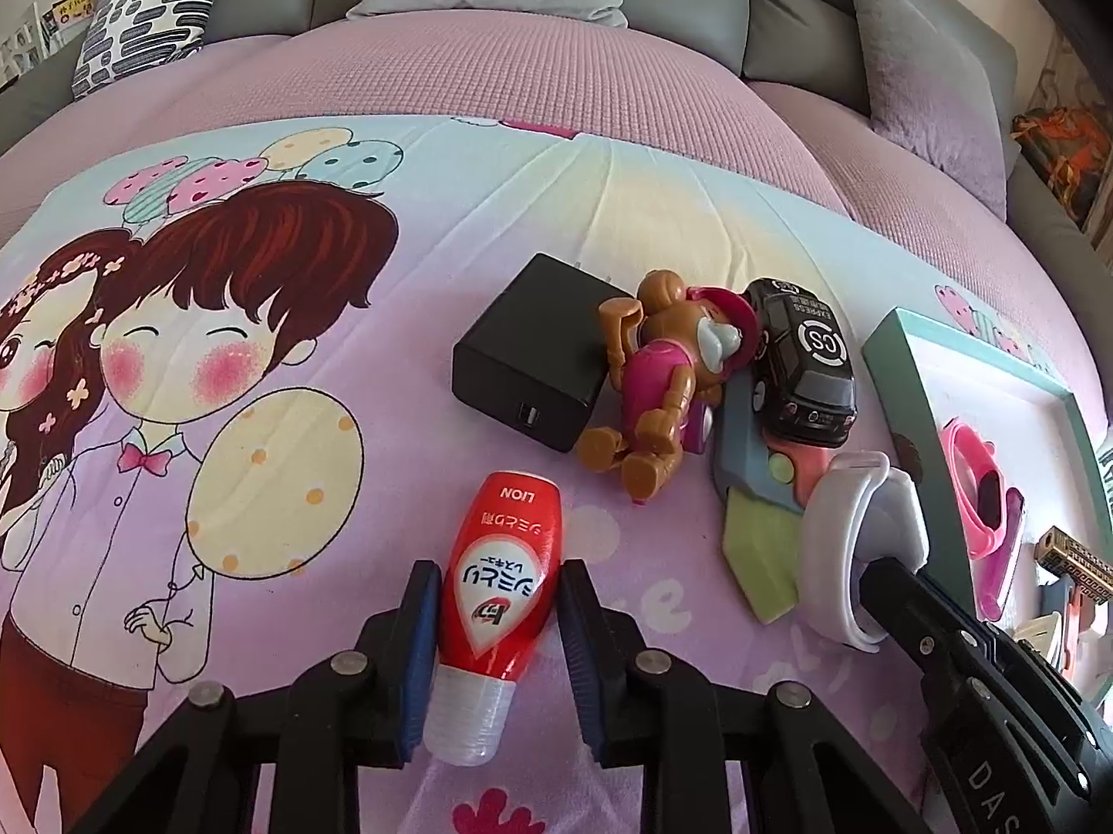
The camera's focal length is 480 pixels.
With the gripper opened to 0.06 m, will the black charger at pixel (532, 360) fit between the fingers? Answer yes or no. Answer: Yes
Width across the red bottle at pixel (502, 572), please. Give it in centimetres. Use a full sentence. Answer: From the image, the width of the red bottle at pixel (502, 572) is estimated at 2.4 cm.
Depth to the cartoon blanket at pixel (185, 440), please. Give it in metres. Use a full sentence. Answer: The cartoon blanket at pixel (185, 440) sits 0.141 m from the camera.
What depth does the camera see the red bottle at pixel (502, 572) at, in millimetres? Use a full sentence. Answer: Seen from the camera, the red bottle at pixel (502, 572) lies at a depth of 108 mm.
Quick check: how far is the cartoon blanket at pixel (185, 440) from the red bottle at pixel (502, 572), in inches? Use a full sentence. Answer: A straight line from the cartoon blanket at pixel (185, 440) to the red bottle at pixel (502, 572) would be 4.7 in long.
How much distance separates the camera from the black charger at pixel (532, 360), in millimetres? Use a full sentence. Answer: Along the camera's viewing axis, the black charger at pixel (532, 360) is 126 mm out.
